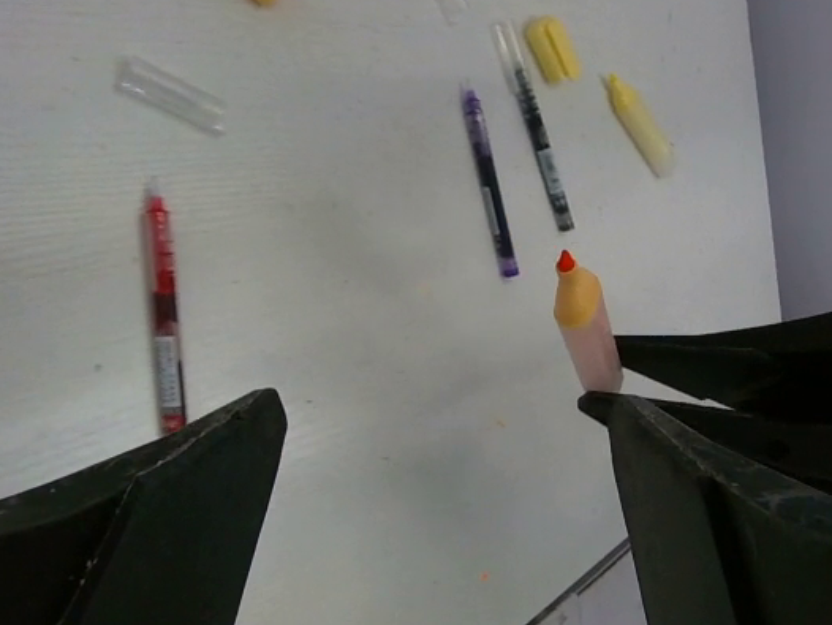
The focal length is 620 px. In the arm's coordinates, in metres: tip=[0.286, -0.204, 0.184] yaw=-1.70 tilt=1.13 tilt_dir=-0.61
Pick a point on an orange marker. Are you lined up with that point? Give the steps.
Orange marker: at (581, 314)
Going straight down, the gripper lands at: (191, 387)
Gap right in the picture ≈ 0.077 m
Gap up in the picture ≈ 0.028 m
Picture right, in the arm's axes = (cos(yaw), sin(yaw)) = (cos(-1.70), sin(-1.70)) = (-0.129, -0.992)
Picture up, in the arm's axes = (-sin(yaw), cos(yaw)) = (0.992, -0.129)
Move = gap right * picture right + gap up * picture up = 0.077 * (-0.129, -0.992) + 0.028 * (0.992, -0.129) = (0.018, -0.080) m
Target = tip + move = (0.286, -0.204) + (0.018, -0.080) = (0.304, -0.284) m
Length of the move = sqrt(0.018^2 + (-0.080)^2) = 0.082 m
Lined up (within 0.02 m)? 0.082 >= 0.02, so no
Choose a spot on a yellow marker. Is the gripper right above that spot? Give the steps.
Yellow marker: at (633, 116)
Going straight down, the gripper lands at: (191, 387)
Gap right in the picture ≈ 0.316 m
Gap up in the picture ≈ 0.203 m
Picture right, in the arm's axes = (cos(yaw), sin(yaw)) = (cos(-1.70), sin(-1.70)) = (-0.129, -0.992)
Picture up, in the arm's axes = (-sin(yaw), cos(yaw)) = (0.992, -0.129)
Move = gap right * picture right + gap up * picture up = 0.316 * (-0.129, -0.992) + 0.203 * (0.992, -0.129) = (0.161, -0.340) m
Target = tip + move = (0.286, -0.204) + (0.161, -0.340) = (0.447, -0.544) m
Length of the move = sqrt(0.161^2 + (-0.340)^2) = 0.376 m
Lined up (within 0.02 m)? 0.376 >= 0.02, so no
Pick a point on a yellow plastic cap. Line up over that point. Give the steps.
Yellow plastic cap: at (546, 34)
Going straight down, the gripper lands at: (191, 387)
Gap right in the picture ≈ 0.210 m
Gap up in the picture ≈ 0.227 m
Picture right, in the arm's axes = (cos(yaw), sin(yaw)) = (cos(-1.70), sin(-1.70)) = (-0.129, -0.992)
Picture up, in the arm's axes = (-sin(yaw), cos(yaw)) = (0.992, -0.129)
Move = gap right * picture right + gap up * picture up = 0.210 * (-0.129, -0.992) + 0.227 * (0.992, -0.129) = (0.198, -0.238) m
Target = tip + move = (0.286, -0.204) + (0.198, -0.238) = (0.484, -0.442) m
Length of the move = sqrt(0.198^2 + (-0.238)^2) = 0.310 m
Lined up before the move (within 0.02 m)? 0.310 >= 0.02, so no
